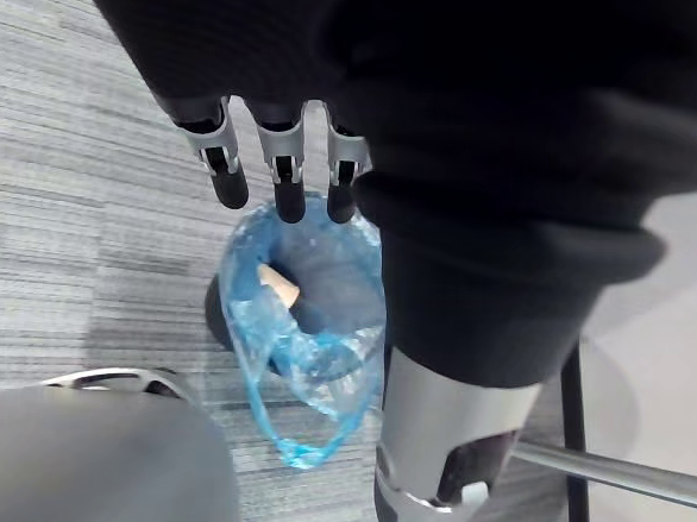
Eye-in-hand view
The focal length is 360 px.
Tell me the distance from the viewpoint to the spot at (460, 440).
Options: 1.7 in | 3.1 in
3.1 in

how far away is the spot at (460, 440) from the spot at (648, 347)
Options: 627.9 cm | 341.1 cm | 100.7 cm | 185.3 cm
100.7 cm

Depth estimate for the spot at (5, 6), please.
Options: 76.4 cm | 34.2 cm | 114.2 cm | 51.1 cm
51.1 cm

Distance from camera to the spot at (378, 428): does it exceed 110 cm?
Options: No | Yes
No

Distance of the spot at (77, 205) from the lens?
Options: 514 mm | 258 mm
514 mm

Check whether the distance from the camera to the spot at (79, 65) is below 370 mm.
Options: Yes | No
No

